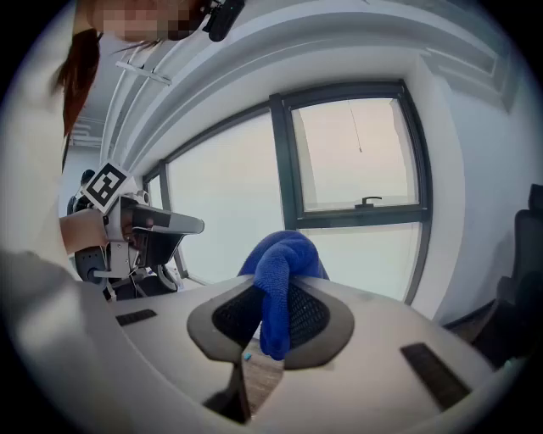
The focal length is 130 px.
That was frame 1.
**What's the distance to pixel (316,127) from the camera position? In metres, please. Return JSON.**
{"value_m": 0.725}

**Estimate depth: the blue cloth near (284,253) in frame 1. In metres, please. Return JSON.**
{"value_m": 0.091}

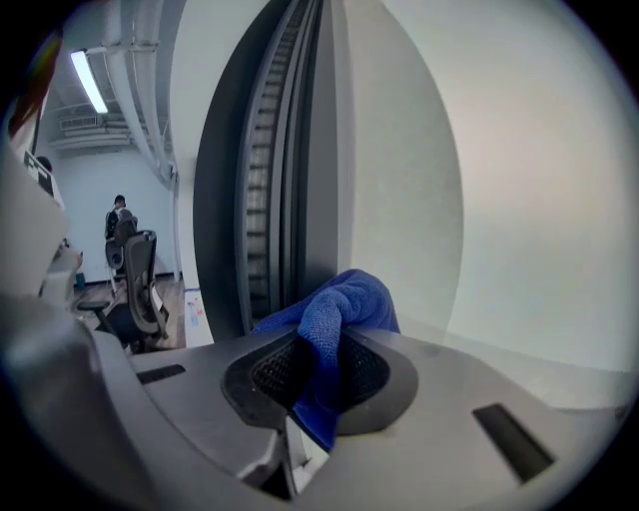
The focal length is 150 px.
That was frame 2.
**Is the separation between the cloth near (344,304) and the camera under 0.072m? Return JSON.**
{"value": false}

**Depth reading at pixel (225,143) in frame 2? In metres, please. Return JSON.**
{"value_m": 0.084}

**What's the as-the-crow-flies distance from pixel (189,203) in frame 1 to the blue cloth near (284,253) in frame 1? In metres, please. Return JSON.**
{"value_m": 1.482}

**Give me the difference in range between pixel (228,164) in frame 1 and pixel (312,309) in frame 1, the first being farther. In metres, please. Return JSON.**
{"value_m": 0.914}

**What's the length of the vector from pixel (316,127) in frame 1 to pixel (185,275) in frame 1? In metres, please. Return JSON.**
{"value_m": 2.280}

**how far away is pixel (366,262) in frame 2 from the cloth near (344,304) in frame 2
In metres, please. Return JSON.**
{"value_m": 0.043}

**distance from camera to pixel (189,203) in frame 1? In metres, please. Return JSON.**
{"value_m": 1.246}

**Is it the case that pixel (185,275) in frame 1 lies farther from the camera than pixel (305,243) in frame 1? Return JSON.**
{"value": true}

